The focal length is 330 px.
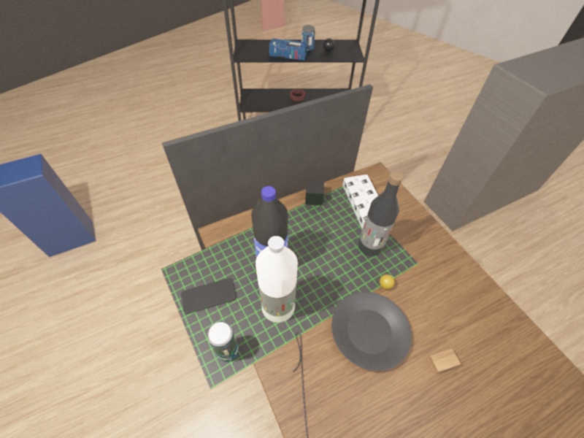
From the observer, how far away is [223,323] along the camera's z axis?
0.730 metres

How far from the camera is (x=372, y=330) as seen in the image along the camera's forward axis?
2.816 feet

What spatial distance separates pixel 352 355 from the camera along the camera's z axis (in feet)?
2.649

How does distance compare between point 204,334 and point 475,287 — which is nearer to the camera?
point 204,334

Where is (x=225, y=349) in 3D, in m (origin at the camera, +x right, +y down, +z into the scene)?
(-0.145, 0.286, 0.730)

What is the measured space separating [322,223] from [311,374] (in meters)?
0.450

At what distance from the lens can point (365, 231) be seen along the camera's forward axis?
0.936 m

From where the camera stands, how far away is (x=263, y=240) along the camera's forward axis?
80.8 centimetres

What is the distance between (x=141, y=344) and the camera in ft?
4.985

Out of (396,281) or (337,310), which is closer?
(337,310)

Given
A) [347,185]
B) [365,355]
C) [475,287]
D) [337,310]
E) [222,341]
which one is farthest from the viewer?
[347,185]

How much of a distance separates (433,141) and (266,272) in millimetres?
2170

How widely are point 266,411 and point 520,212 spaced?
1.847 metres

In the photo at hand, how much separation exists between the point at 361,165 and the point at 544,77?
3.620 ft

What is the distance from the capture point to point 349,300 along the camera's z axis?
891mm

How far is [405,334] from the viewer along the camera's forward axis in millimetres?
840

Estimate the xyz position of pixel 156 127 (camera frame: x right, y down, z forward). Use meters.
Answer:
(-1.006, -0.680, 2.471)
